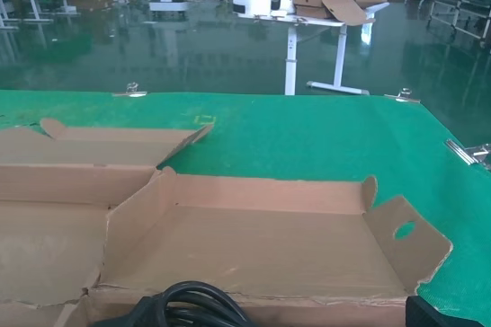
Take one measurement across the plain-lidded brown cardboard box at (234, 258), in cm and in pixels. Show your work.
True span ≈ 25.9 cm
Endpoints: (104, 261), (448, 254)
Span in pixels = √((448 − 104)² + (261 − 254)²) = 344 px
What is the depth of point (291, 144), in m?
0.553
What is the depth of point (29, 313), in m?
0.256
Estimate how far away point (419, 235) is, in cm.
29.1
